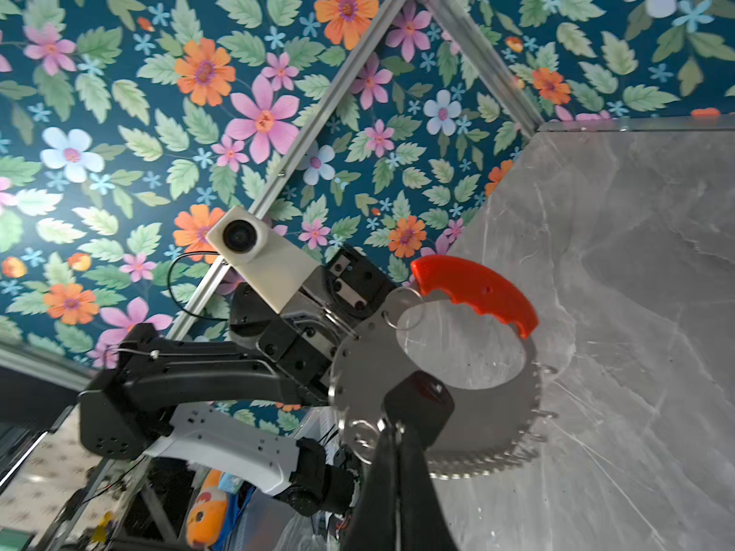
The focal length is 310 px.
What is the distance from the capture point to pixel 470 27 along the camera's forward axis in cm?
59.9

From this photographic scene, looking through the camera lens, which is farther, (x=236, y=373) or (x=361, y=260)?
(x=236, y=373)

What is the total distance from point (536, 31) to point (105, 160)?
79.8 centimetres

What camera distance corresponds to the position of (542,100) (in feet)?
2.042

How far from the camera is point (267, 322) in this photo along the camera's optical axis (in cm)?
31.3

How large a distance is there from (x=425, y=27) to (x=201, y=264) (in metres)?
0.665

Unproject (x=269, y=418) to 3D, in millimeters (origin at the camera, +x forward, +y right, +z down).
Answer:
(893, -262, 370)

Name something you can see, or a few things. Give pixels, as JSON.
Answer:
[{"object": "keys", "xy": [420, 410]}]

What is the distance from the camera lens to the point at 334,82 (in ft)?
1.976

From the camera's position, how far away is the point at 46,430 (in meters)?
0.793

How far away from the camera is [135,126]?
0.602m

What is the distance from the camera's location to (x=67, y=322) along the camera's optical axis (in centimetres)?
70.6

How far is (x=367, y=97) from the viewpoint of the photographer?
64.4 cm

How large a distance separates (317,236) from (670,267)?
2.042 ft

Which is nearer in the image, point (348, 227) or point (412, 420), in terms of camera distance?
point (412, 420)

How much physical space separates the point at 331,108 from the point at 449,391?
60.1cm

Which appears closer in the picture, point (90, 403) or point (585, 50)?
point (90, 403)

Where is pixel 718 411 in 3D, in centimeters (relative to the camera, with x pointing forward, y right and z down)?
(24.2, 30.4, 11.1)
